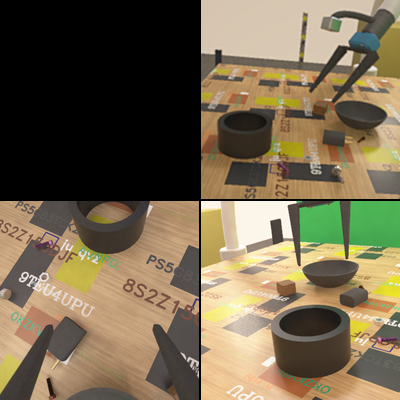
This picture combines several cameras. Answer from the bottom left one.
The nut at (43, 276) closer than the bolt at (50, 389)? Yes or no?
no
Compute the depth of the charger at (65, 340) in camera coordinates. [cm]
~18.4 centimetres
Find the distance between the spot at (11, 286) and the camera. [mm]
~230 millimetres
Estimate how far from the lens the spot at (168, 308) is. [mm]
~200 millimetres
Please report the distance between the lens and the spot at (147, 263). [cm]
~21.7 centimetres
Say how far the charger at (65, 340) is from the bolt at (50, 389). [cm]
~6.1 centimetres
